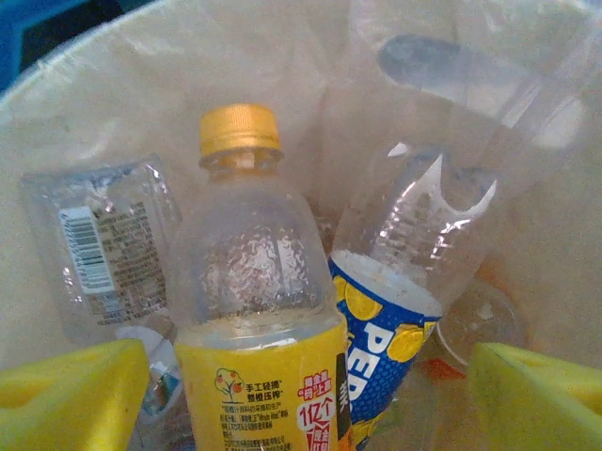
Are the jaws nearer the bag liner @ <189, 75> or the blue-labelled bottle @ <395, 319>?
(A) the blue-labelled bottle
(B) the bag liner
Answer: A
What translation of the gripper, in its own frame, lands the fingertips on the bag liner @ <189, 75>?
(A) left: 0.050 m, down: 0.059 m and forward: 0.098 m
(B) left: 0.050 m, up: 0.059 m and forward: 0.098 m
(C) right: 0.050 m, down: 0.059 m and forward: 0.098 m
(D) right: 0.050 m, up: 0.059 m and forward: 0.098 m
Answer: B
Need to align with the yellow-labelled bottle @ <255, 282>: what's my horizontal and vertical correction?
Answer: Left: 0.016 m and up: 0.005 m.
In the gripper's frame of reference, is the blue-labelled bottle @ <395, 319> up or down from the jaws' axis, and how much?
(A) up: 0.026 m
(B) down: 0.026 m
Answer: B
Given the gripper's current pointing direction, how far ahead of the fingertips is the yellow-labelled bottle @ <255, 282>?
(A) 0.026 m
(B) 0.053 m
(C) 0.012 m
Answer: A
